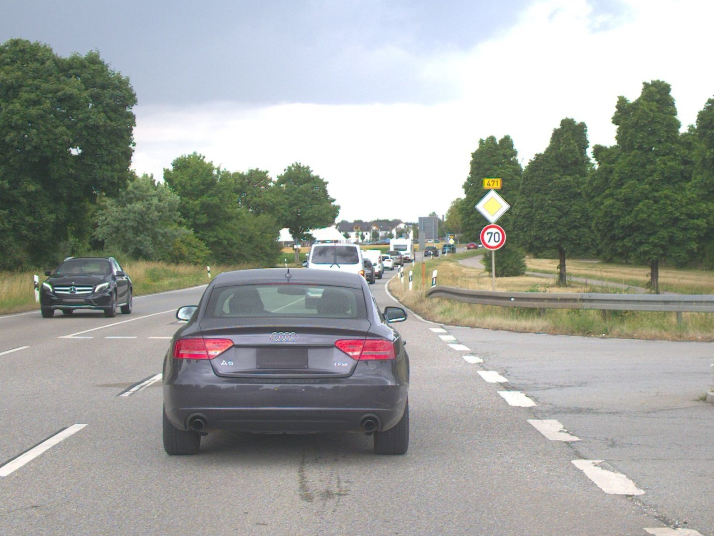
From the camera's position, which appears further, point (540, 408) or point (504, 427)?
point (540, 408)

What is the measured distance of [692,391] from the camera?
1729 cm

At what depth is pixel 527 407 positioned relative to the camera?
1562 cm

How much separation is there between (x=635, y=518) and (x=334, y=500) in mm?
1838

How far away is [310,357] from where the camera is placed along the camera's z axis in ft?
34.4

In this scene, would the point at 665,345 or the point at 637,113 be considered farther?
the point at 637,113

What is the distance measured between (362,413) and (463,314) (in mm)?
24837

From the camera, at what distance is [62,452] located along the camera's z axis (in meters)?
11.9

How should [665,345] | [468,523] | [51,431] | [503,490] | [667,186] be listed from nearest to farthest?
1. [468,523]
2. [503,490]
3. [51,431]
4. [665,345]
5. [667,186]

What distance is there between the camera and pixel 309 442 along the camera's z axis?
35.2 ft

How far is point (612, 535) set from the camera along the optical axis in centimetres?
837

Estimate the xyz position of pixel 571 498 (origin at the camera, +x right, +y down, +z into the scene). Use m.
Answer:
(1.32, 1.41, 9.55)

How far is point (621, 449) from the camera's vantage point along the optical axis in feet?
40.1

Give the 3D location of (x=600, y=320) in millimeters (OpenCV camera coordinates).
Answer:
(4555, 981, 28979)

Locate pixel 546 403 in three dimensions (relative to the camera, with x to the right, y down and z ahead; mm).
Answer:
(1970, 1393, 16094)

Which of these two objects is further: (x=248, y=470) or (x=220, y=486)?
(x=248, y=470)

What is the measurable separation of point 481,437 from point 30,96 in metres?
50.3

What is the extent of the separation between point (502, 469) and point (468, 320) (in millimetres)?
22943

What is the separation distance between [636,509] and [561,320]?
21.6m

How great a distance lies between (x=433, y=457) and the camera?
1159 cm

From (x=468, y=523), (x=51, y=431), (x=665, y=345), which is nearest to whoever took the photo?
(x=468, y=523)

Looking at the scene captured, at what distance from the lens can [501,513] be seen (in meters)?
9.08

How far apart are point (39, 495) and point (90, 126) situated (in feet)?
171
